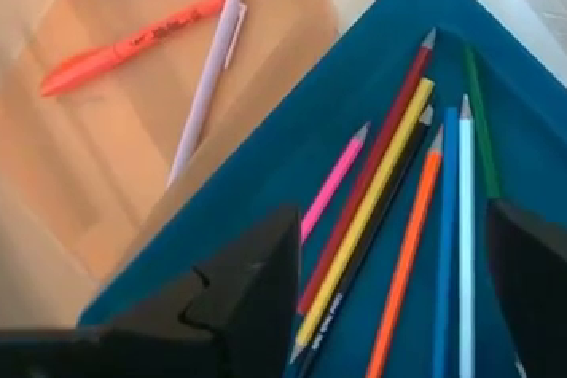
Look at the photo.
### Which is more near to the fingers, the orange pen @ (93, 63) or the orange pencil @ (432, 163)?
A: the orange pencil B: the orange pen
A: the orange pencil

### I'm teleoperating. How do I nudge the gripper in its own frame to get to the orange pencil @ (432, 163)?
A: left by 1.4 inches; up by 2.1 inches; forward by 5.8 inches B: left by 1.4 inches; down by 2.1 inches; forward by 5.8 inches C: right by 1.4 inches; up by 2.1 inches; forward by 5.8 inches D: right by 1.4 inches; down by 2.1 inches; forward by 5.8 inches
D: right by 1.4 inches; down by 2.1 inches; forward by 5.8 inches

